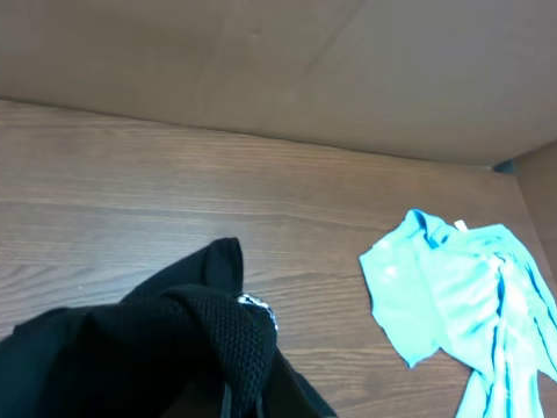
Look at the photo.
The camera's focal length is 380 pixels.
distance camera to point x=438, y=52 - 53.7 centimeters.
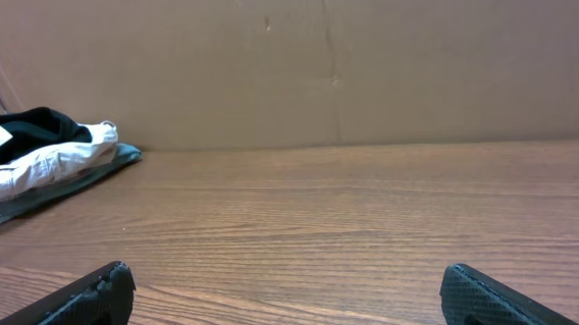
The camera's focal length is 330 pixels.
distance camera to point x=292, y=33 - 55.8 centimeters.
